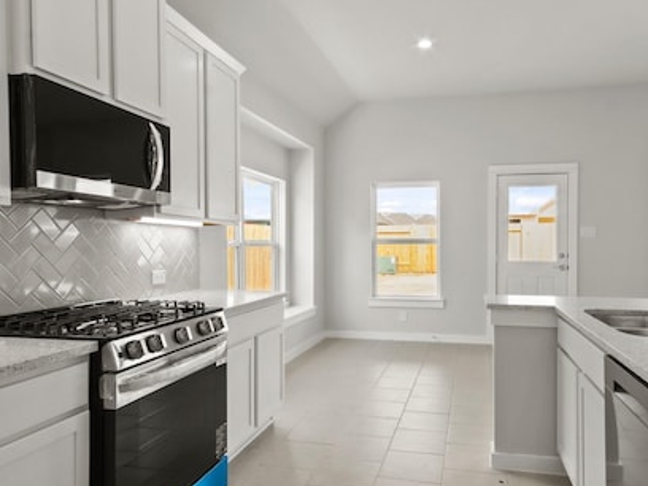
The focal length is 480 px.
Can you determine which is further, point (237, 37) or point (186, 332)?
point (237, 37)

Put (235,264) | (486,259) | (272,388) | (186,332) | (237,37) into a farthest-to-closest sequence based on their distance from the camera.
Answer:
(486,259), (235,264), (237,37), (272,388), (186,332)

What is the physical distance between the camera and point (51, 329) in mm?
1762

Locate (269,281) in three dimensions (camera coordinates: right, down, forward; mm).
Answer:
(-593, 439, 5451)

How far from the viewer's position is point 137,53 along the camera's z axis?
7.44 feet

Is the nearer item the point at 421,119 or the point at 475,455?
the point at 475,455

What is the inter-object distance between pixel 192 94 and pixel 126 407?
1.78 meters

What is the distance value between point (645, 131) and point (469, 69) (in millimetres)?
2189

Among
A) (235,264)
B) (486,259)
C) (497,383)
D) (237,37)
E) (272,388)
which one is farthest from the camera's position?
(486,259)

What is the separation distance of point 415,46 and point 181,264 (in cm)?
285

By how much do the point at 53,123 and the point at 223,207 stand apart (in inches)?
54.2

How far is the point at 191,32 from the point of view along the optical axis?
109 inches

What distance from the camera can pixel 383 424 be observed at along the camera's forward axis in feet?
10.6

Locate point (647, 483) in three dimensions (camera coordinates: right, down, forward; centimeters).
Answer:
(81, 60, 112)

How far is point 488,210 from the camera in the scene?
5.66 metres

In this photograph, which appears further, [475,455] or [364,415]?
[364,415]

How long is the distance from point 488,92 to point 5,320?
5.28 metres

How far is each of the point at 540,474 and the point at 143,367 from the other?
6.90ft

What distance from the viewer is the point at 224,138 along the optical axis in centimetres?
315

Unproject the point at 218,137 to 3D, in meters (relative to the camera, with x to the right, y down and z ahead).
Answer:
(-0.64, -0.65, 3.08)

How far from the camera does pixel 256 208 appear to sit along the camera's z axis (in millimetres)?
5274

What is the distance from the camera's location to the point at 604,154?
17.4ft

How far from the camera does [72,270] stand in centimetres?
243
